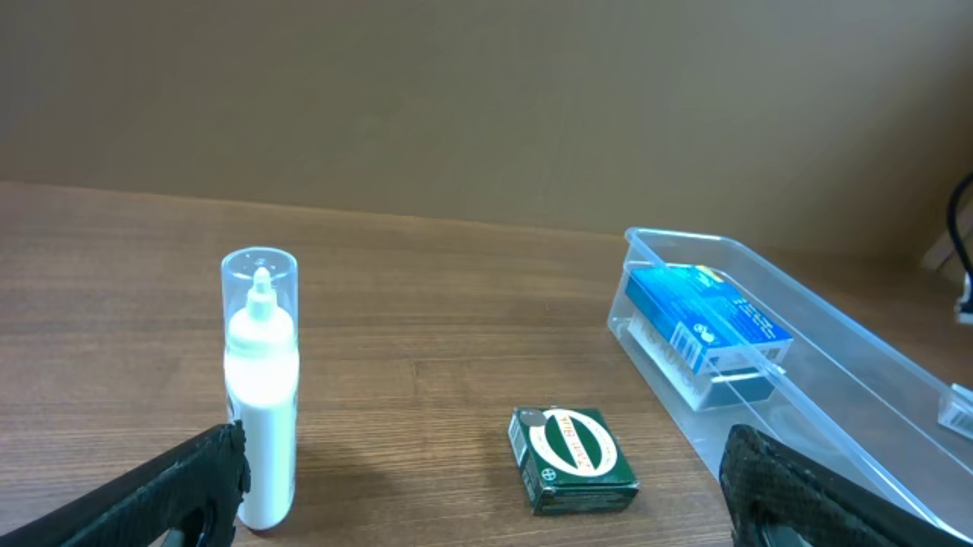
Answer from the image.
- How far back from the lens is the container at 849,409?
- 14.6 inches
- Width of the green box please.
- 2.6 inches
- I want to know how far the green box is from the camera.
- 11.3 inches
